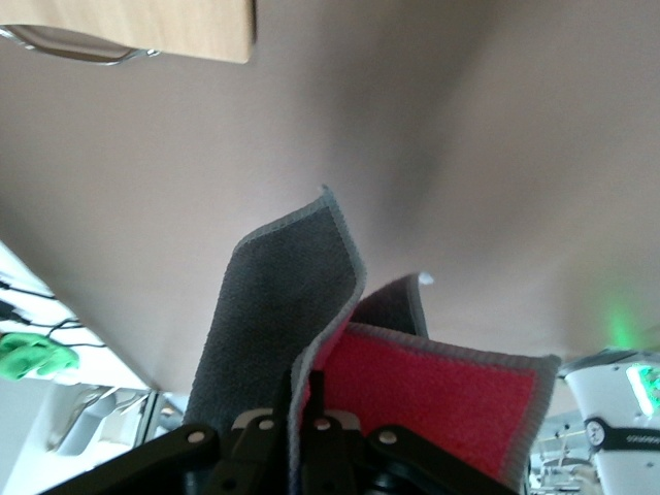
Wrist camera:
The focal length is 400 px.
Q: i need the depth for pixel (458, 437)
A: 14.1 centimetres
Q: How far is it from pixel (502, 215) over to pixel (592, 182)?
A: 7.9 centimetres
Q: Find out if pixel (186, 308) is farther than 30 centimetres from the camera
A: yes
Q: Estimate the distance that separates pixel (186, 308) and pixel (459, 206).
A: 45.8 centimetres
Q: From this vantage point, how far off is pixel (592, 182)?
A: 34.5 centimetres
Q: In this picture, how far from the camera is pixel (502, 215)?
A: 39.0 centimetres
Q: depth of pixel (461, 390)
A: 15.1 centimetres
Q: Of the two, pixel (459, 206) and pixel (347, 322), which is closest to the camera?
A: pixel (347, 322)
